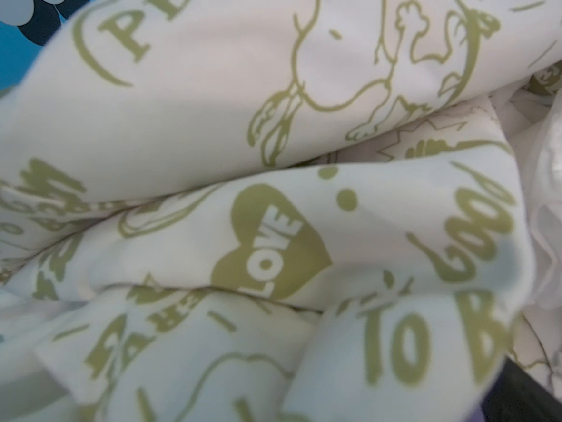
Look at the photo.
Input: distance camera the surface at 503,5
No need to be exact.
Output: approx. 7 centimetres
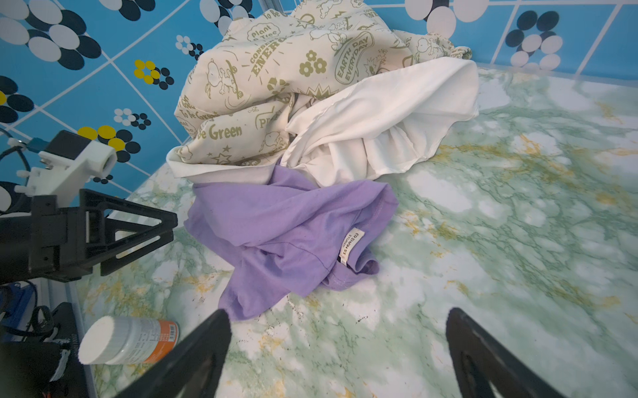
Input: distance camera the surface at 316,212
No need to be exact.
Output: approx. 28 centimetres
